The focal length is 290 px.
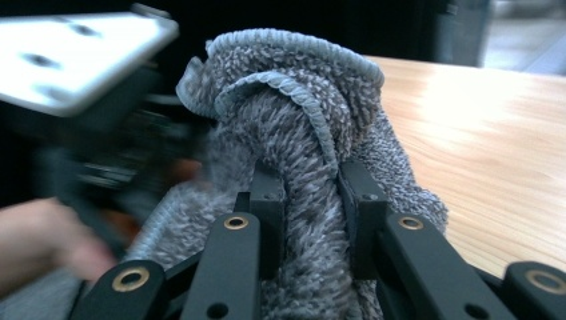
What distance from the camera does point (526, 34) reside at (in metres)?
2.156

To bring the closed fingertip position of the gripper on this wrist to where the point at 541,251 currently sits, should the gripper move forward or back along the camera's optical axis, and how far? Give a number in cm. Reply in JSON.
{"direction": "forward", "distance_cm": 10.9}

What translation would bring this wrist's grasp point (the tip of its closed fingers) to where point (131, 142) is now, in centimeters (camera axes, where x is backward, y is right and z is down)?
(-2.3, -7.9, -1.5)

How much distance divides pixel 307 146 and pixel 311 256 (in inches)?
1.30

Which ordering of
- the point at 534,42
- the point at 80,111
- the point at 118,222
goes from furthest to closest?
1. the point at 534,42
2. the point at 118,222
3. the point at 80,111

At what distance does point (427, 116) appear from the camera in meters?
0.405

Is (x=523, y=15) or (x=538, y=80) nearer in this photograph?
(x=538, y=80)

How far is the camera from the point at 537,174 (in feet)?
0.929

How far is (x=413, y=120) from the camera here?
40.3cm

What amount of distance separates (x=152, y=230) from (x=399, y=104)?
0.432 m

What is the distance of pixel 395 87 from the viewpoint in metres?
0.497

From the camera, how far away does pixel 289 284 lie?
0.081 meters

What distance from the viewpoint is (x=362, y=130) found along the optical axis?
11.1cm

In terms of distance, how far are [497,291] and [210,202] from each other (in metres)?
0.083

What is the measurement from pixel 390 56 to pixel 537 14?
6.793ft

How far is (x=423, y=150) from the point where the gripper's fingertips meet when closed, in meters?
0.286

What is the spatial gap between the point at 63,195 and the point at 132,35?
0.242 feet

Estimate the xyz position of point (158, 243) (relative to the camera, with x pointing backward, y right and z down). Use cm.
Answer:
(-9.1, -3.9, 2.6)

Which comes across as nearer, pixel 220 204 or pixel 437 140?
pixel 220 204

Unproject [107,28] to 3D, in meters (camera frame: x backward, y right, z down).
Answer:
(-0.117, -0.071, -0.053)

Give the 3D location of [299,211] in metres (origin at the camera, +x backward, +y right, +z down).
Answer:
(-0.088, 0.005, 0.016)

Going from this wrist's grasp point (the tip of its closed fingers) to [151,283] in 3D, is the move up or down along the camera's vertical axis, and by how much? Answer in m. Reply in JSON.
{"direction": "down", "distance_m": 0.018}

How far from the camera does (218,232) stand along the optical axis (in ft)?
0.225

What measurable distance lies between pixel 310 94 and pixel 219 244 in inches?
2.06

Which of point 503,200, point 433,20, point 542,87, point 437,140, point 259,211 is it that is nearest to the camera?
point 259,211

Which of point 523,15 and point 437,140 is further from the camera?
point 523,15

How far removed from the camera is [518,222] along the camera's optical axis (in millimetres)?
245
